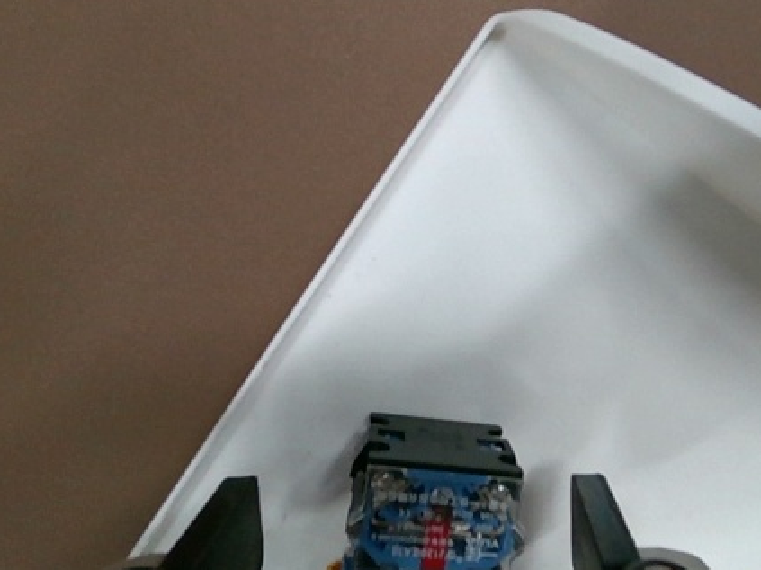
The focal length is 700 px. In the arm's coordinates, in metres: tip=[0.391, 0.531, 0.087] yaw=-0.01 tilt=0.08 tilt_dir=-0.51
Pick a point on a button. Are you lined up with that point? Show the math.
Button: at (430, 520)
Going straight down, the gripper lands at: (415, 502)
Offset right in the picture ≈ 0.003 m
Offset up in the picture ≈ 0.007 m, after correcting for the viewing angle (in raw pixels, the point is below the landing spot)
Picture right, in the arm's axes = (cos(yaw), sin(yaw)) = (cos(-0.01), sin(-0.01)) = (1.000, -0.010)
Picture up, in the arm's axes = (-sin(yaw), cos(yaw)) = (0.010, 1.000)
Move = offset right × picture right + offset up × picture up = 0.003 × (1.000, -0.010) + 0.007 × (0.010, 1.000) = (0.003, 0.007) m
Target = tip + move = (0.391, 0.531) + (0.003, 0.007) = (0.394, 0.538) m
Distance to move = √(0.003² + 0.007²) = 0.008 m
Lined up (within 0.02 m)? 0.008 < 0.02, so yes
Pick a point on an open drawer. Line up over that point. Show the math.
Open drawer: at (637, 338)
Going straight down, the gripper lands at: (415, 502)
Offset right in the picture ≈ 0.057 m
Offset up in the picture ≈ 0.035 m
Picture right, in the arm's axes = (cos(yaw), sin(yaw)) = (cos(-0.01), sin(-0.01)) = (1.000, -0.010)
Picture up, in the arm's axes = (-sin(yaw), cos(yaw)) = (0.010, 1.000)
Move = offset right × picture right + offset up × picture up = 0.057 × (1.000, -0.010) + 0.035 × (0.010, 1.000) = (0.057, 0.034) m
Target = tip + move = (0.391, 0.531) + (0.057, 0.034) = (0.448, 0.565) m
Distance to move = √(0.057² + 0.034²) = 0.066 m
Lined up already (within 0.02 m)? 0.066 ≥ 0.02, so no
